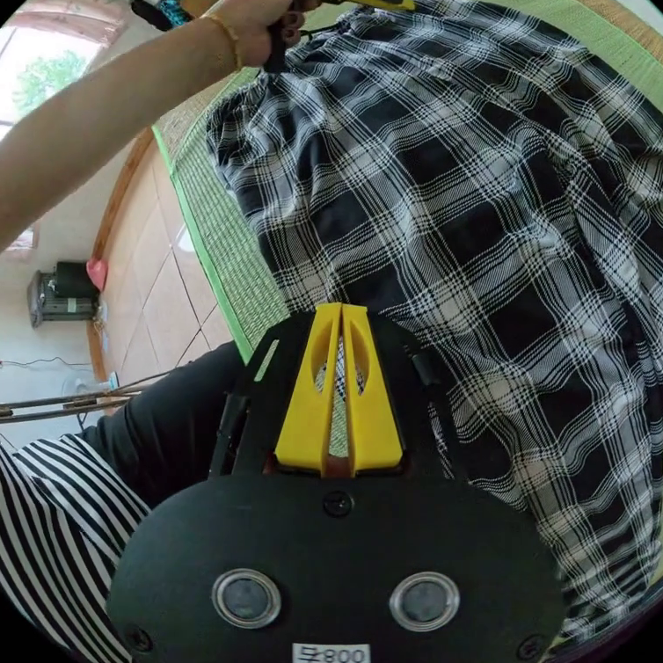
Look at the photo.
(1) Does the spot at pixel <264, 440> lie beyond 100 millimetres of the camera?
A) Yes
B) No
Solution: B
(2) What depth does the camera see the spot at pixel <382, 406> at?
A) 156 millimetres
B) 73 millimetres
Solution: B
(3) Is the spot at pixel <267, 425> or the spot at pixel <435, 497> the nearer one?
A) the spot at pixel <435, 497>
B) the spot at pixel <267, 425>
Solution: A
